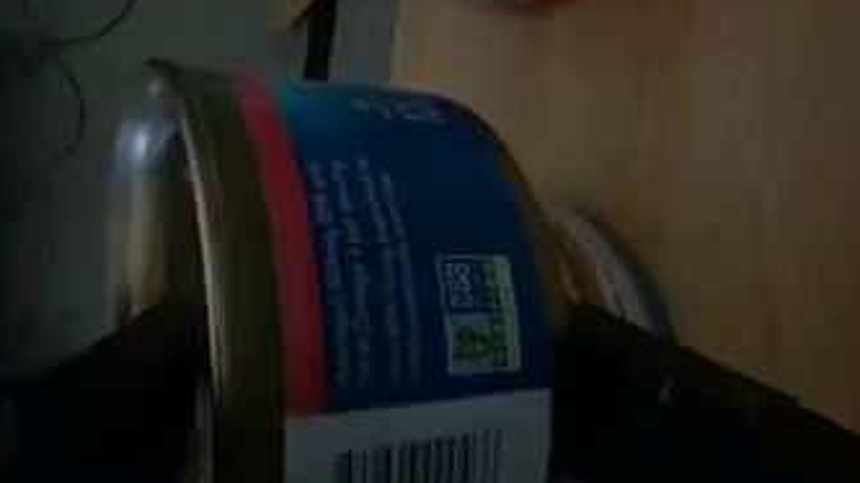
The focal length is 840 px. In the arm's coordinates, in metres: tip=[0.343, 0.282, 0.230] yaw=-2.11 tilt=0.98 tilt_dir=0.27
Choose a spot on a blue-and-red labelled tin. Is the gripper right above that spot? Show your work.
Blue-and-red labelled tin: pixel (386, 280)
Going straight down, the gripper lands at: (667, 367)
Gap right in the picture ≈ 0.017 m, ignoring height (the point only appears left of the landing spot because of the viewpoint)
Gap up in the picture ≈ 0.004 m
Picture right, in the arm's axes = (cos(yaw), sin(yaw)) = (cos(-2.11), sin(-2.11)) = (-0.513, -0.858)
Picture up, in the arm's axes = (-sin(yaw), cos(yaw)) = (0.858, -0.513)
Move = gap right × picture right + gap up × picture up = 0.017 × (-0.513, -0.858) + 0.004 × (0.858, -0.513) = (-0.005, -0.017) m
New position = tip + move = (0.343, 0.282) + (-0.005, -0.017) = (0.338, 0.265) m
Length of the move = √((-0.005)² + (-0.017)²) = 0.018 m
Lined up (within 0.02 m)? 0.018 < 0.02, so yes
